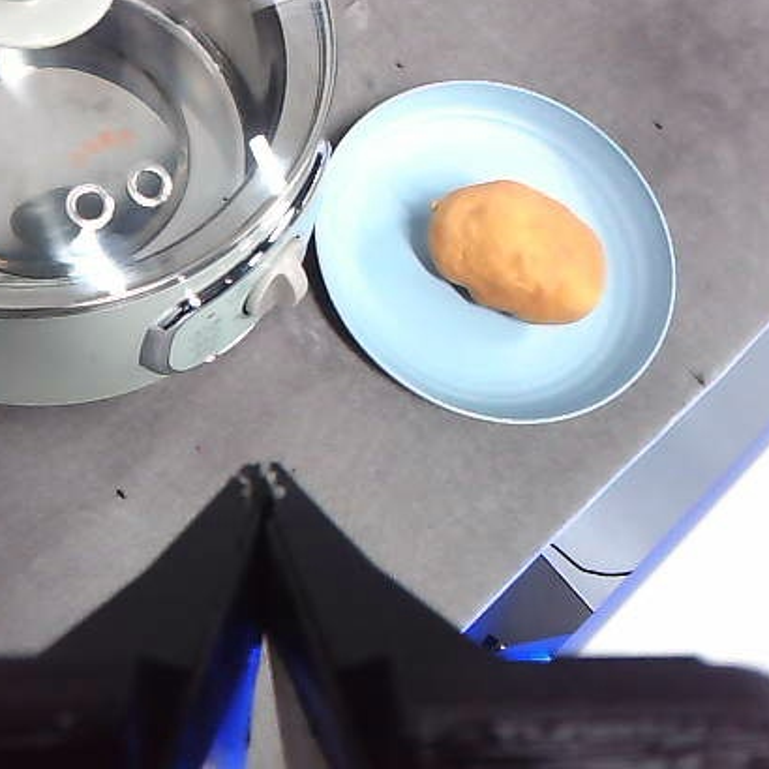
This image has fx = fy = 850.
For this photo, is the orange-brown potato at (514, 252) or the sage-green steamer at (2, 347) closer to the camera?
sage-green steamer

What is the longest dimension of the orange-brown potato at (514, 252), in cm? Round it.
9

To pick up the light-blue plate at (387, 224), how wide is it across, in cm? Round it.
19

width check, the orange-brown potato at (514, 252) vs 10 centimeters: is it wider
No.

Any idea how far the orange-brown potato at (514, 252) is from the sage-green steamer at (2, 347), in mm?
251

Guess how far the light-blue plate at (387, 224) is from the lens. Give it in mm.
470

